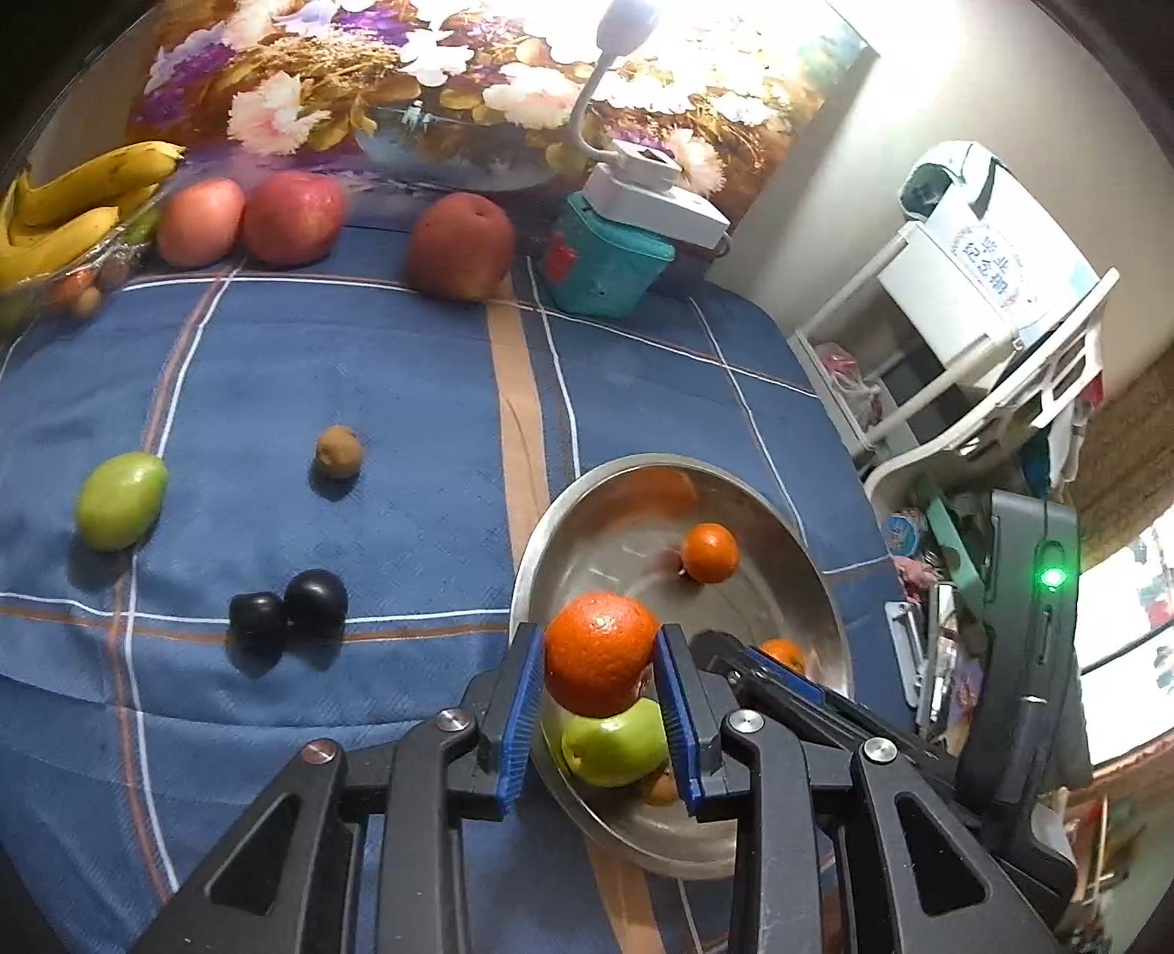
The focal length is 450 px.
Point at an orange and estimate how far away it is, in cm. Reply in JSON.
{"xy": [601, 637], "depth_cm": 11.7}
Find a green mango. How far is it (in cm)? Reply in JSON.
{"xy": [609, 753], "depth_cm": 16.4}
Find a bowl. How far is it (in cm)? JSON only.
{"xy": [613, 531], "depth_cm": 25.1}
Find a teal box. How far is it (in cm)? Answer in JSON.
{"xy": [601, 266], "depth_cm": 29.8}
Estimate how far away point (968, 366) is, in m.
0.384
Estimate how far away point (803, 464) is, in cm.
40.6
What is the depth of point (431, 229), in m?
0.233
